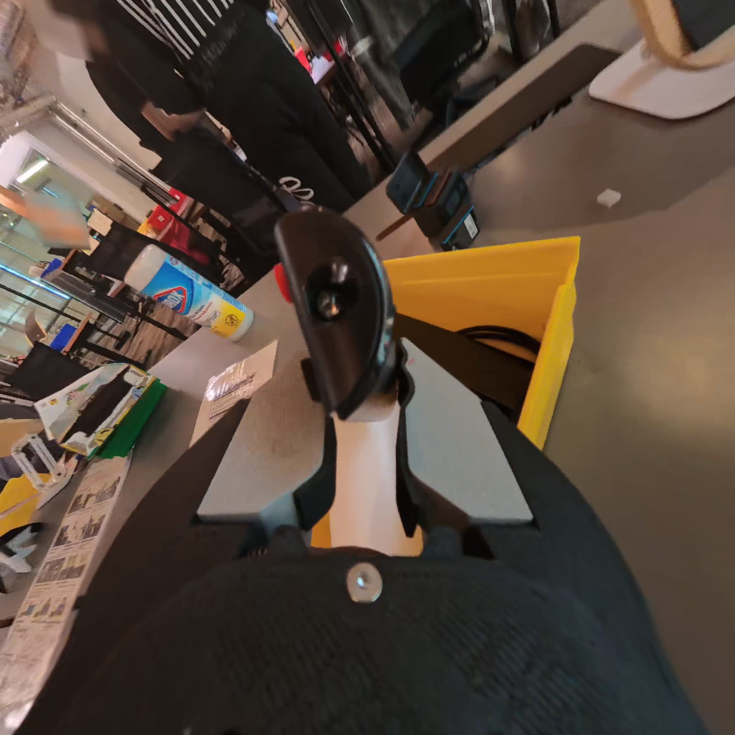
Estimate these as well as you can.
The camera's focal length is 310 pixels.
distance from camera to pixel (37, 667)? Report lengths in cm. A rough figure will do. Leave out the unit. 54
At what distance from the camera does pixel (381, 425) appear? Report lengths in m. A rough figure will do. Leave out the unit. 0.32
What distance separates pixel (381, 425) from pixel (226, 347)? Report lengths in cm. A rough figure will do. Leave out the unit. 50
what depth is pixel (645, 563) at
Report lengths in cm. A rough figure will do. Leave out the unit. 18
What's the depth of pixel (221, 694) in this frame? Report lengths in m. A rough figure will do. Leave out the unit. 0.04
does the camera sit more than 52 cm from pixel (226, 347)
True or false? true
